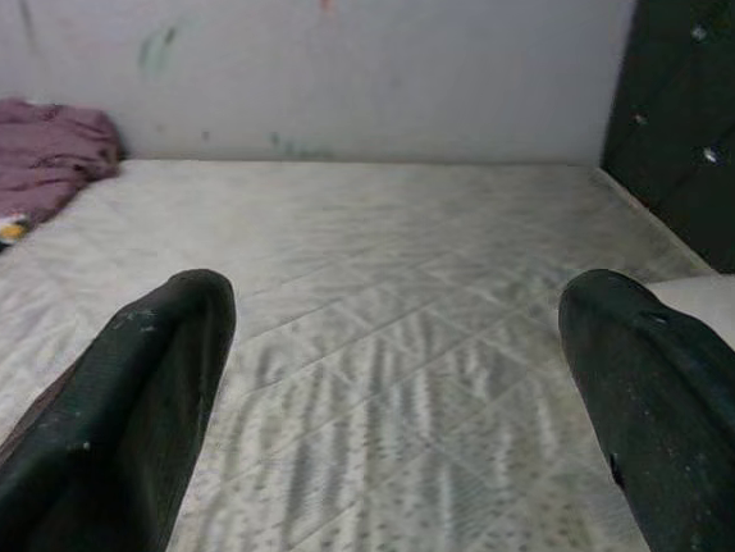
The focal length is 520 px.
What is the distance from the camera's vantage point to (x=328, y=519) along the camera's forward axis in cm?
48.1

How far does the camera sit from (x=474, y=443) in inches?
21.97

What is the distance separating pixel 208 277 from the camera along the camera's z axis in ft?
0.31

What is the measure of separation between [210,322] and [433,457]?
49.5 cm

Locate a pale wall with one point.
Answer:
(375, 51)

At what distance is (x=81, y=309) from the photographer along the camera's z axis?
30.49 inches

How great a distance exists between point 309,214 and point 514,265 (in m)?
0.42

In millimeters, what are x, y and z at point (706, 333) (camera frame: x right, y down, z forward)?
(47, 8, 72)

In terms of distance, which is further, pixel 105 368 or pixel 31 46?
pixel 31 46

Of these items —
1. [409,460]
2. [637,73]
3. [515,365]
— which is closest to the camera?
[409,460]

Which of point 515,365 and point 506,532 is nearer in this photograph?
point 506,532

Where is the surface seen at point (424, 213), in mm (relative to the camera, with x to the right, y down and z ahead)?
(115, -128, 1063)

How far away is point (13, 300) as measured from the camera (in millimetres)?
798

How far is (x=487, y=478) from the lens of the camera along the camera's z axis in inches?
20.54

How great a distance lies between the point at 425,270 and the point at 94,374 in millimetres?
815

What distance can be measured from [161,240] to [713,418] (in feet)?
3.28

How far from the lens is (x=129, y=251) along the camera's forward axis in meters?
0.93

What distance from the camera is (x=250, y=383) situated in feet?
2.08
